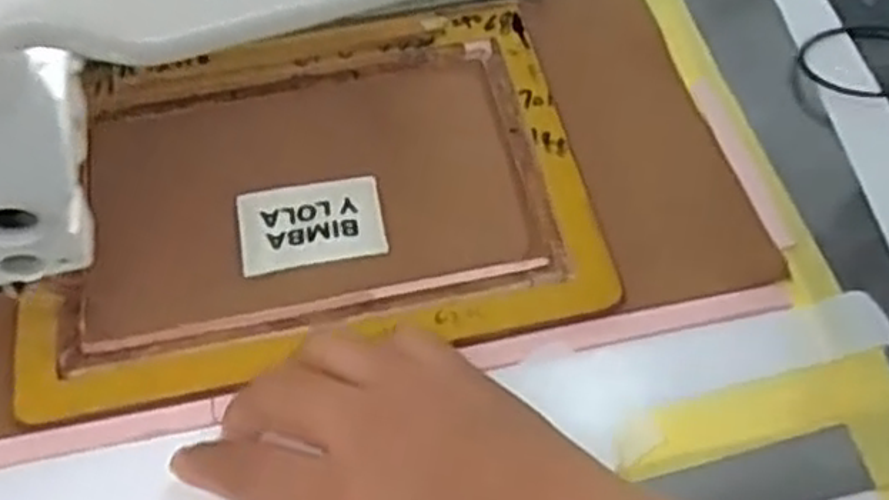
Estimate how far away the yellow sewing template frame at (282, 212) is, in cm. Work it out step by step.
Opposite edges: (13, 350), (604, 235)
Actual size: about 25.3 cm
Apparent size = sqrt((604 - 13)^2 + (350 - 235)^2) = 602 px
Focal length: about 950 px
Distance = focal length * actual size / apparent size = 950 * 25.3 / 602 = 39.9 cm
